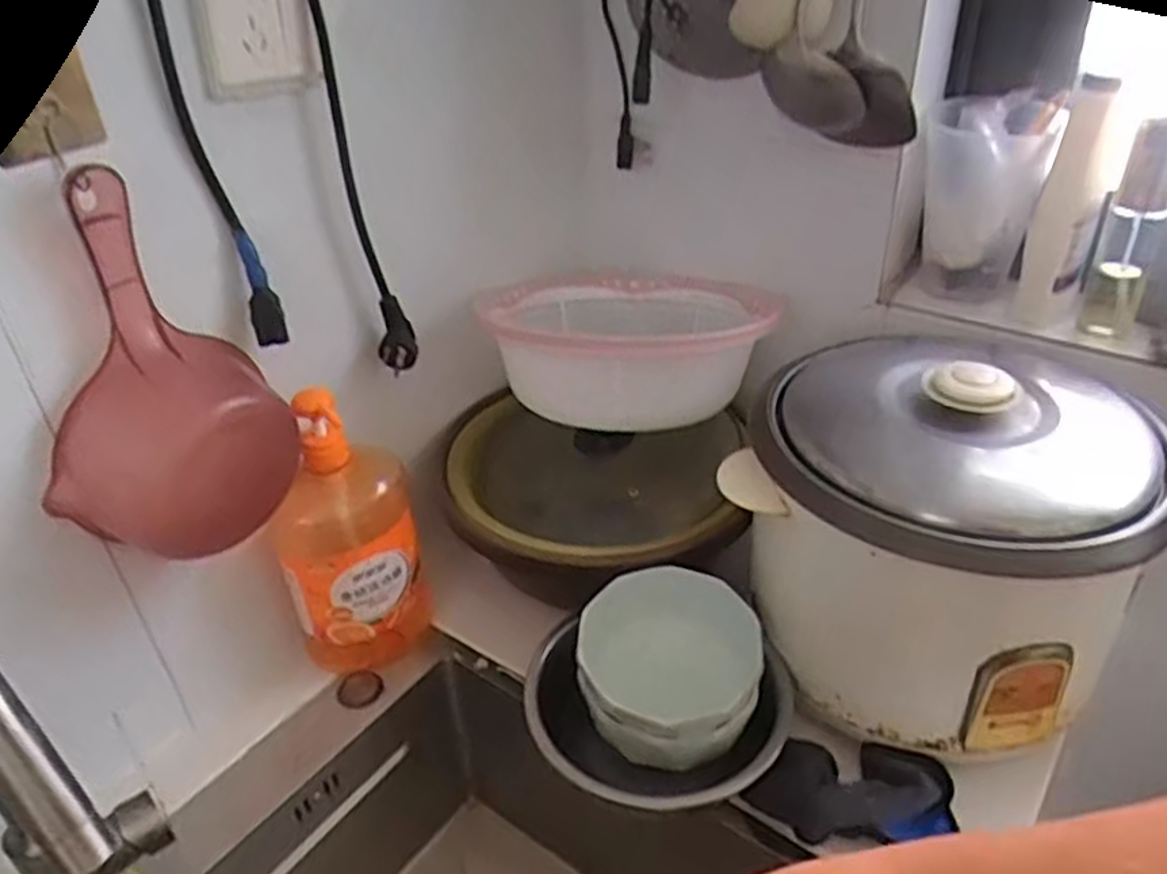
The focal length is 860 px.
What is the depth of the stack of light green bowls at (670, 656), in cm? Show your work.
Endpoints: (668, 565), (668, 770)
Real size ≈ 16.1 cm
Size in pixels = 770 − 565 = 205 px
Depth = focal length × real size / size in pixels = 860 × 16.1 / 205 = 67.5 cm
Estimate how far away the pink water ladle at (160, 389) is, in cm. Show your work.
Endpoints: (122, 178), (99, 539)
Real size ≈ 23.9 cm
Size in pixels = √((122 − 99)² + (539 − 178)²) = 362 px
Depth = focal length × real size / size in pixels = 860 × 23.9 / 362 = 56.8 cm
